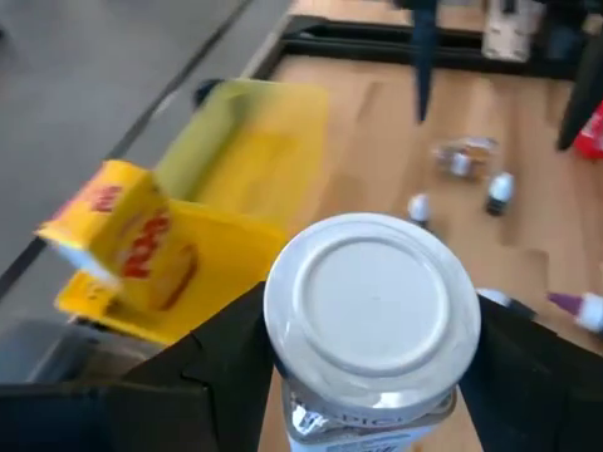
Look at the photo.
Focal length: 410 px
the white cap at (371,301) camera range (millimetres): 82
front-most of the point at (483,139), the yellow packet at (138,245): yellow packet at (138,245)
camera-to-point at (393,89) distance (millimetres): 529
